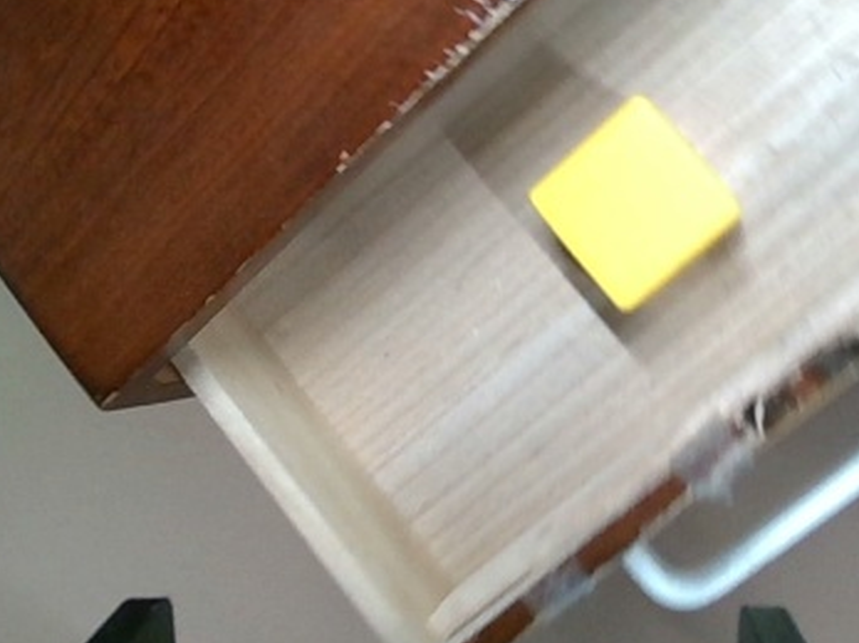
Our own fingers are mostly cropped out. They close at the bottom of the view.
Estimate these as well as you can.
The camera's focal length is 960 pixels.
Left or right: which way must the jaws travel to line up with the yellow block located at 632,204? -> right
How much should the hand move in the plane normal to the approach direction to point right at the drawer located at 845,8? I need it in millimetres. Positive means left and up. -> -122, 134
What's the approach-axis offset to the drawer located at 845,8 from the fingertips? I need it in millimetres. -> 182
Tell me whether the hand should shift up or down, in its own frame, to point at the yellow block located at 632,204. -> up
